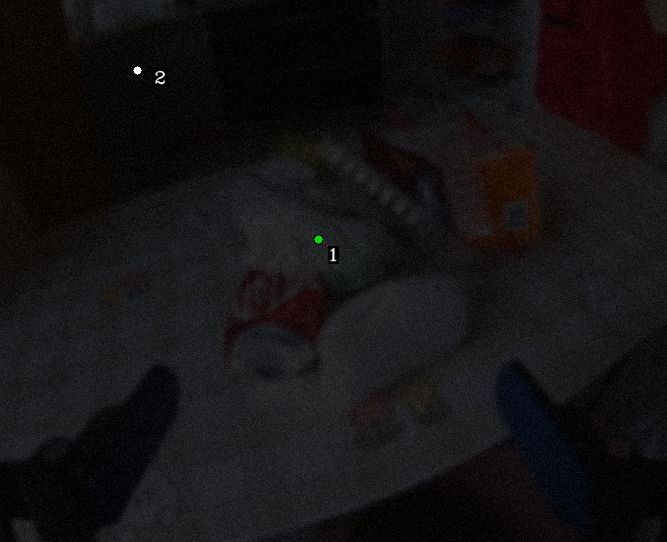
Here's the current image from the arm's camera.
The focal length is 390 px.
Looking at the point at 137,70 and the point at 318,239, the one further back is the point at 137,70.
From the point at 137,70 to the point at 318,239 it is 68.0 in.
